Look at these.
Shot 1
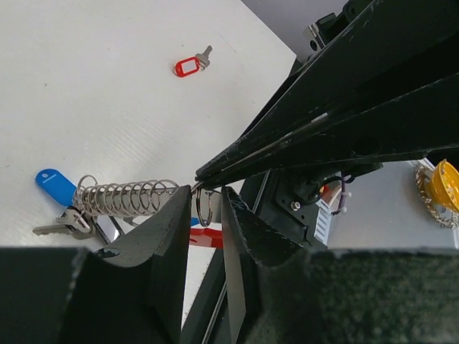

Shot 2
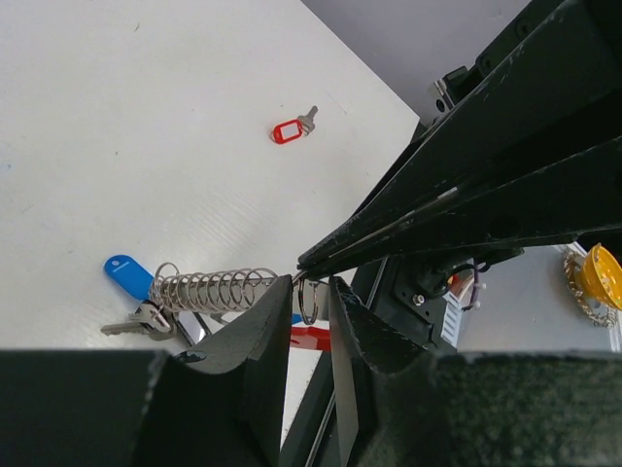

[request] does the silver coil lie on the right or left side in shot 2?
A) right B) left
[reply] B
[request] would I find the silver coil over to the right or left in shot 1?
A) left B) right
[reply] A
